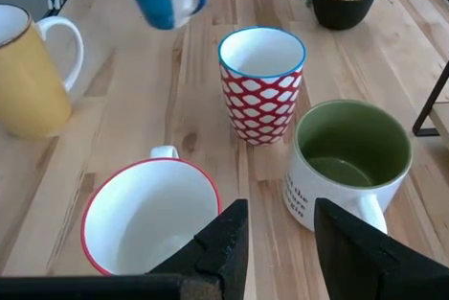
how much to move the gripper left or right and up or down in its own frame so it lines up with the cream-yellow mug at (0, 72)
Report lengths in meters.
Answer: left 0.250 meters, then up 0.031 meters
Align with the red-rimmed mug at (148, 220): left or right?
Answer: left
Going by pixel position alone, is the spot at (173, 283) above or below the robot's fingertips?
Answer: below
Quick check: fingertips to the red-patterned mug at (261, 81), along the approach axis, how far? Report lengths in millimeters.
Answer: around 184 millimeters
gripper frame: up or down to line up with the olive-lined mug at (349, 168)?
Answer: down
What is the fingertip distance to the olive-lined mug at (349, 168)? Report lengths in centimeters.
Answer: around 23.9 centimeters
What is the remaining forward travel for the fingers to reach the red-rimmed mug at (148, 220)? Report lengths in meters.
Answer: around 0.120 meters
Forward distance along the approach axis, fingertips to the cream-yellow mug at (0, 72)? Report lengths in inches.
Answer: around 8.0 inches
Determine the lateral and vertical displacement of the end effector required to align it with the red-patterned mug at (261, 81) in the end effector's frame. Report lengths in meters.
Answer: left 0.004 meters, then up 0.024 meters
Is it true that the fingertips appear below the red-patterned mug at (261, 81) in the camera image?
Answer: yes
